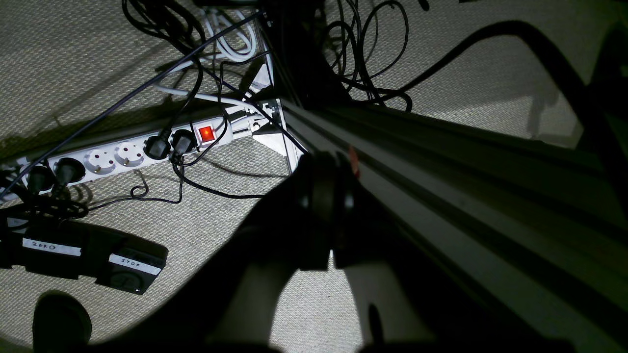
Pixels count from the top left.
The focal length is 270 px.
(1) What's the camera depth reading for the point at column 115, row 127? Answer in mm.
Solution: Roughly 407 millimeters
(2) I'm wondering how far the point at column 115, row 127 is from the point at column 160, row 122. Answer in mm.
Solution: Roughly 66 millimeters
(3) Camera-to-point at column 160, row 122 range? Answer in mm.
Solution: Roughly 416 millimeters
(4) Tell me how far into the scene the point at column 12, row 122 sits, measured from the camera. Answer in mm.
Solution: Roughly 356 millimeters
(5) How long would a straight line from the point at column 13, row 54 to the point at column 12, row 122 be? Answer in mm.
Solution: Roughly 90 millimeters
